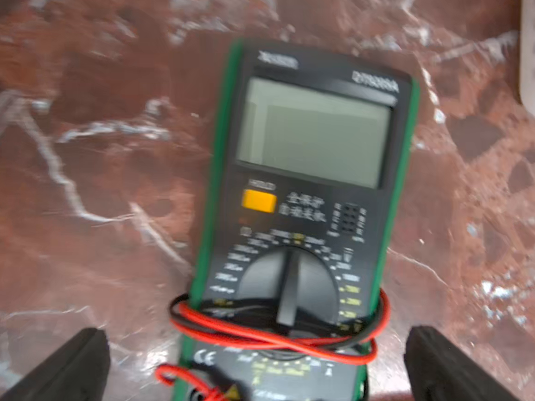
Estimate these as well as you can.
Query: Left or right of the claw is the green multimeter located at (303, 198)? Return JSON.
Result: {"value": "right"}
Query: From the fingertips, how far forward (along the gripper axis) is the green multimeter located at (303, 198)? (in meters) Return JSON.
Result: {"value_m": 0.049}
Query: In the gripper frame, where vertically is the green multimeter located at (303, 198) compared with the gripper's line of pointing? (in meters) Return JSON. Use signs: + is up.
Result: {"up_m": 0.018}
